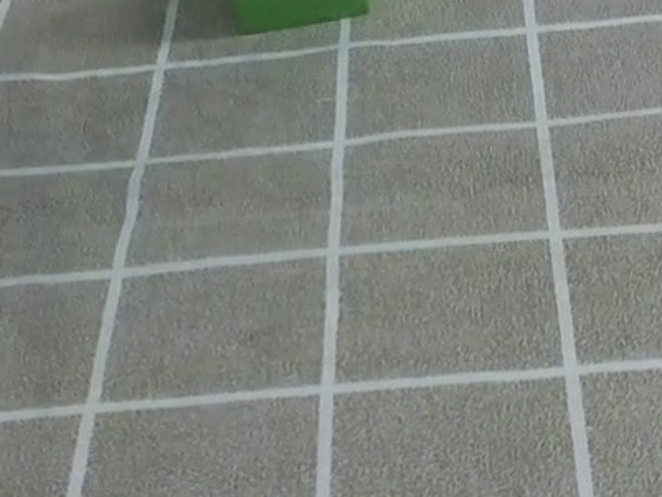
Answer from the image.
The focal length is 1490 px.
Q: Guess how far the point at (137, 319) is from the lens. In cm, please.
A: ~31.9 cm
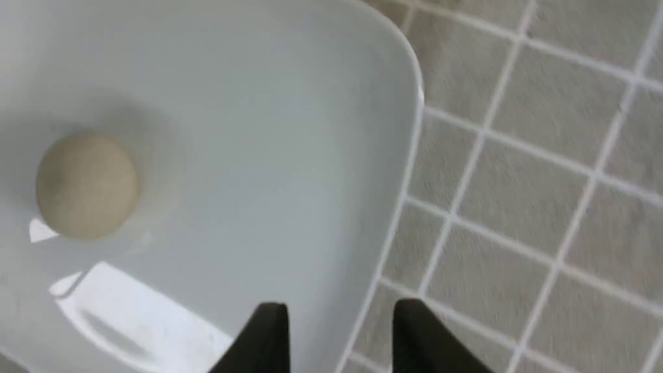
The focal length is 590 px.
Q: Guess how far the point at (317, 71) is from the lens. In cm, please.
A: ~28.2 cm
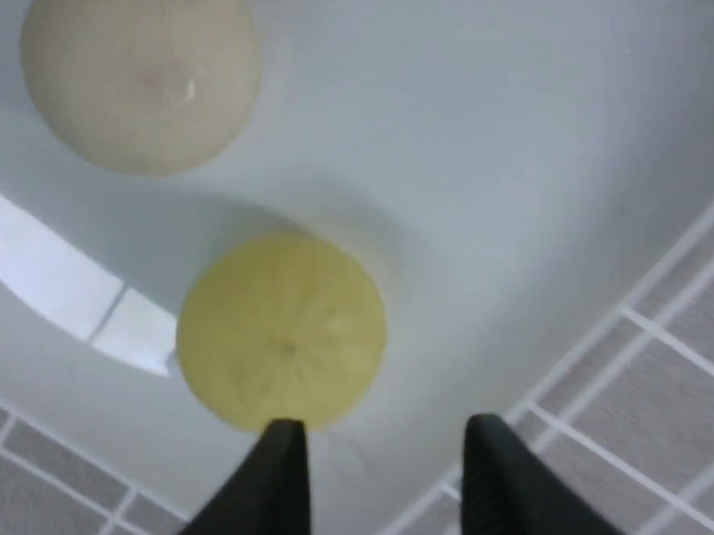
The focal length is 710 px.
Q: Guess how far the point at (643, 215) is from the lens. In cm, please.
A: ~19.6 cm
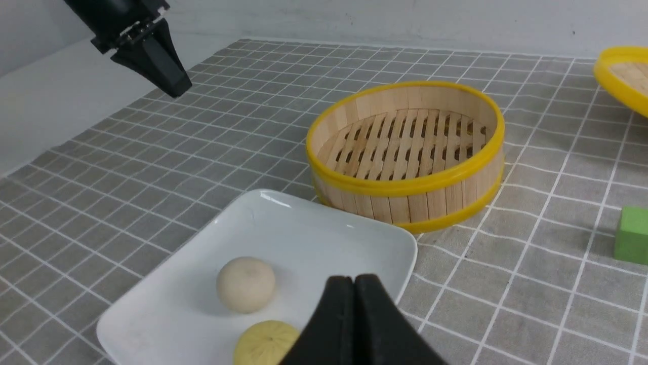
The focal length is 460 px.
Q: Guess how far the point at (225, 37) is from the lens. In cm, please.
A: ~116.6 cm
